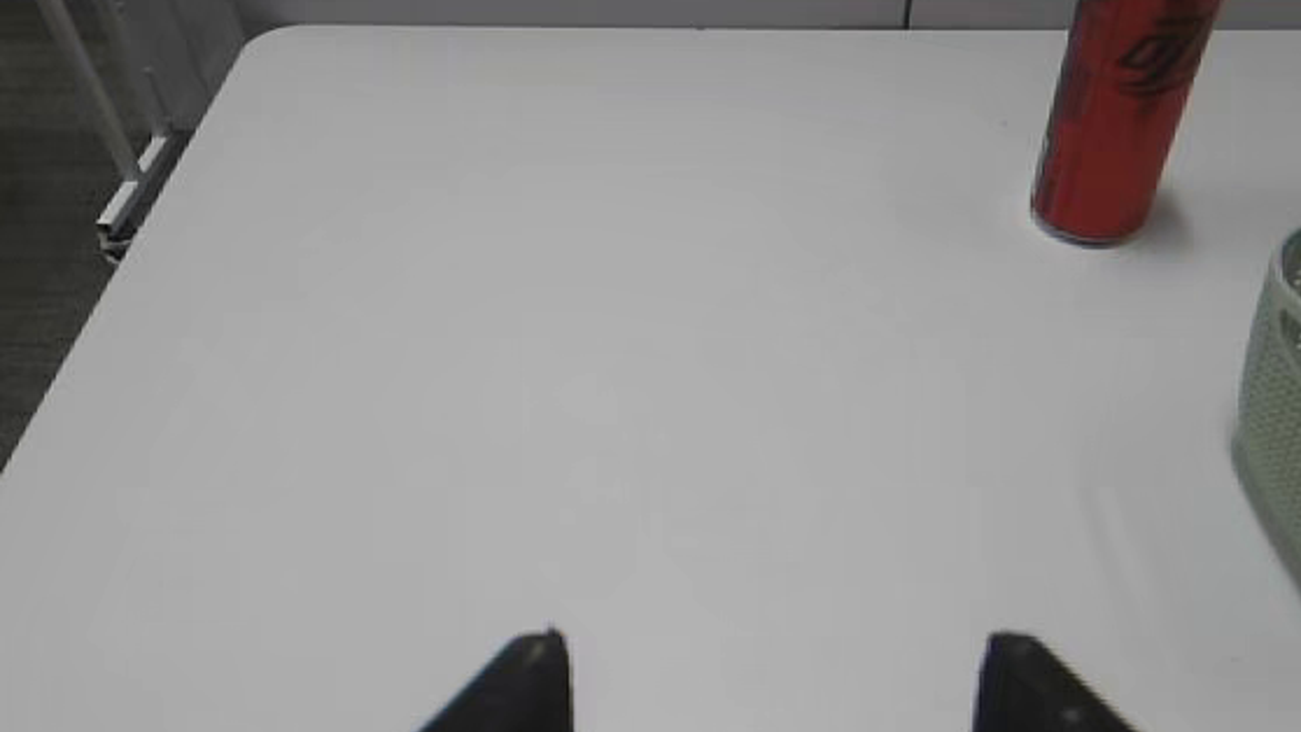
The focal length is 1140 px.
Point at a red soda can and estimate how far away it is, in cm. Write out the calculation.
Location: (1129, 73)
Opposite edges: (1065, 53), (1190, 89)
Apparent span = sqrt((1190 - 1065)**2 + (89 - 53)**2) = 130 px
Physical span ~ 5.7 cm
Distance from the camera = focal length * physical span / apparent span = 1140 * 5.7 / 130 = 50.0 cm
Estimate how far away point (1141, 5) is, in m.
0.49
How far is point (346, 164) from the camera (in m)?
0.64
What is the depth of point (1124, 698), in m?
0.40
